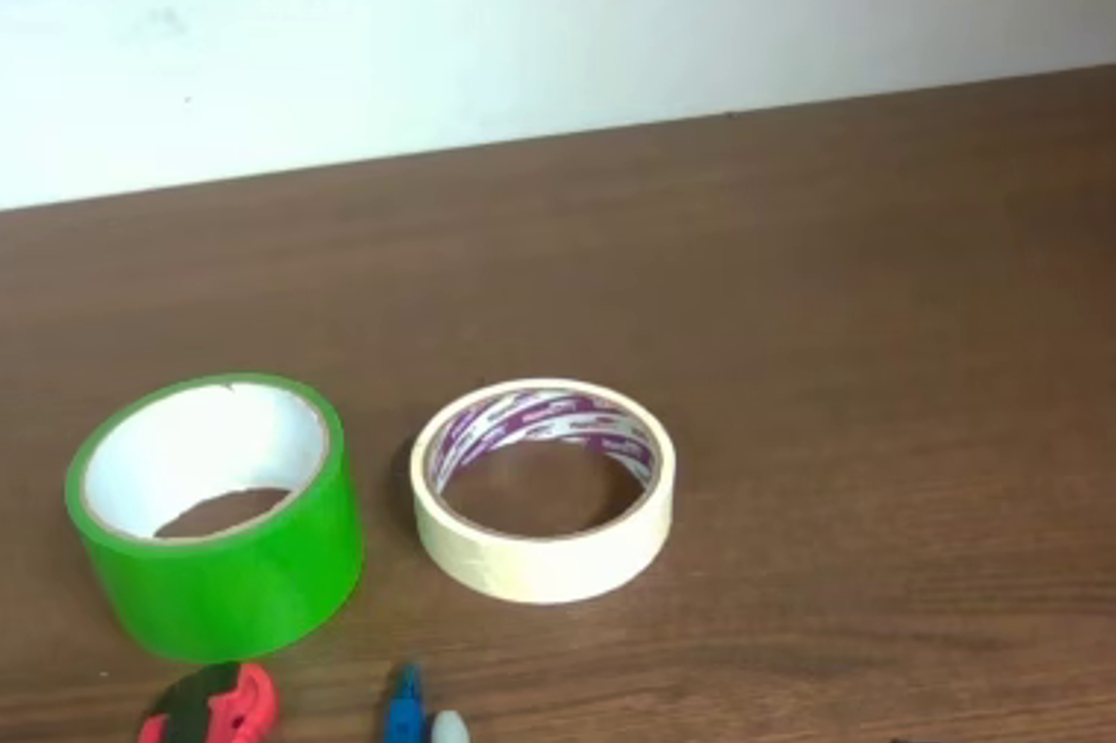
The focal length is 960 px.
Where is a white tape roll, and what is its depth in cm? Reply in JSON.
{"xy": [538, 409], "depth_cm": 36.5}
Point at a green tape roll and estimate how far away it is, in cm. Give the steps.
Location: (218, 597)
Opposite edges: (86, 548), (350, 490)
Span in the image = √((350 - 86)² + (548 - 490)²) = 270 px
Physical span ≈ 8.1 cm
Distance = focal length · physical span / span in the image = 960 · 8.1 / 270 = 28.8 cm
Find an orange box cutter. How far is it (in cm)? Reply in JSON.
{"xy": [212, 715], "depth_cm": 27.7}
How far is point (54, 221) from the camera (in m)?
0.58
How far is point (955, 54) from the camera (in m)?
0.60
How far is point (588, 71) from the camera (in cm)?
58.5
